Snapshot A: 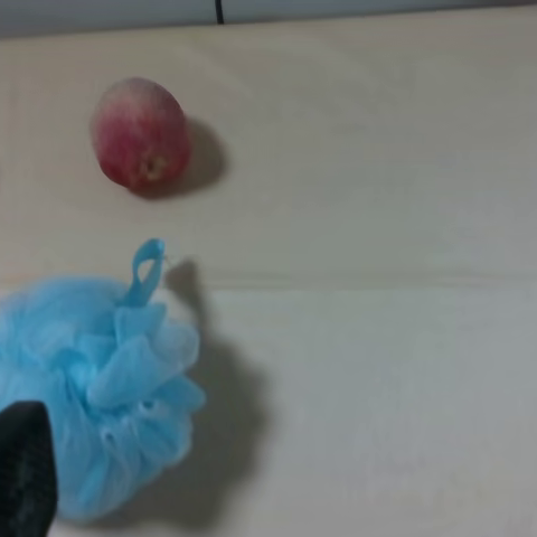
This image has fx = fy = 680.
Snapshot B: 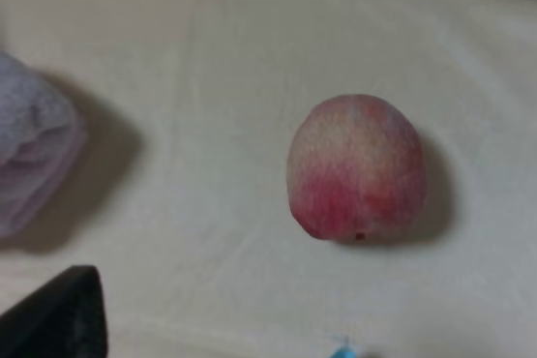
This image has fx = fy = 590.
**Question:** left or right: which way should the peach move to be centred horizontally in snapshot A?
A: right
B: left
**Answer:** A

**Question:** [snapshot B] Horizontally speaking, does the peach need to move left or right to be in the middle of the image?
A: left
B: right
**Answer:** A

